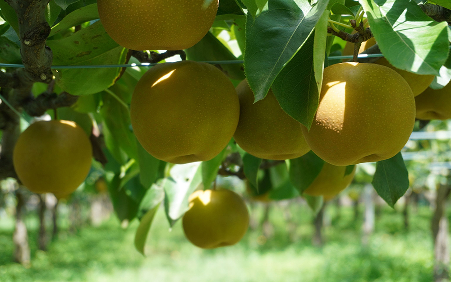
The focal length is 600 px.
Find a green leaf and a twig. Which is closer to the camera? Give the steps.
Green leaf: pixel (298, 86), depth ≈ 50.9 cm
Twig: pixel (157, 56), depth ≈ 64.1 cm
Comparison: 50.9 < 64.1
Closer: green leaf
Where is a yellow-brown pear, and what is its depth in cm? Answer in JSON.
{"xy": [361, 114], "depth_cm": 50.2}
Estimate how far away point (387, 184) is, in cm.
64.1
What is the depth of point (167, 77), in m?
0.55
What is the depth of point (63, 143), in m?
0.77
